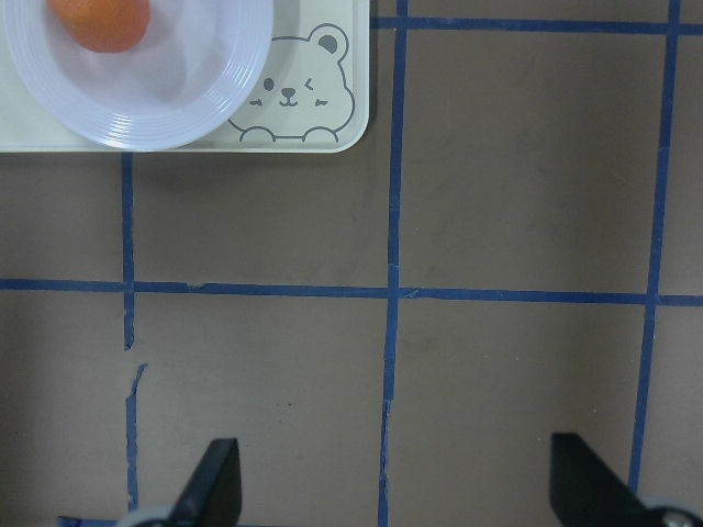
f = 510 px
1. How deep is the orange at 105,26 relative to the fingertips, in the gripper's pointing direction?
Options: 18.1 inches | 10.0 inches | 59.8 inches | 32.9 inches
10.0 inches
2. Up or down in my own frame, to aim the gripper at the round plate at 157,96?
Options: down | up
up
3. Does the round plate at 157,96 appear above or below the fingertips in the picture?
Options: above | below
above
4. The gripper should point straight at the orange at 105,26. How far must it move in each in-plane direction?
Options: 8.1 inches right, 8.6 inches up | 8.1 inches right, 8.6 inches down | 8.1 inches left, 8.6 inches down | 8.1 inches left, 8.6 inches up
8.1 inches left, 8.6 inches up
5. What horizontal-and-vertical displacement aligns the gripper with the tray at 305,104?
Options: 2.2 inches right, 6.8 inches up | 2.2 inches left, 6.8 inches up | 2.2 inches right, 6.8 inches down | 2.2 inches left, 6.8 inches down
2.2 inches left, 6.8 inches up
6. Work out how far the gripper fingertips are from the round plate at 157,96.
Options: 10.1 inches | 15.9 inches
15.9 inches
